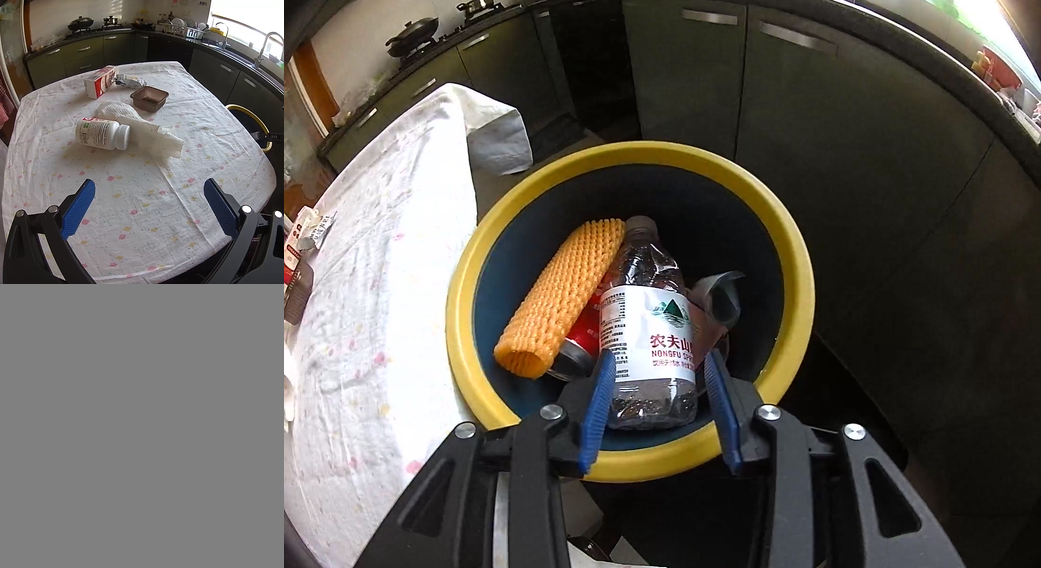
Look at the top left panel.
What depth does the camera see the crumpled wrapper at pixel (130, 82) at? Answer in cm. 32.8 cm.
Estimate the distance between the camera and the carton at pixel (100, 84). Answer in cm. 29.8 cm.
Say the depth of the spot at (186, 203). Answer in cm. 16.9 cm.
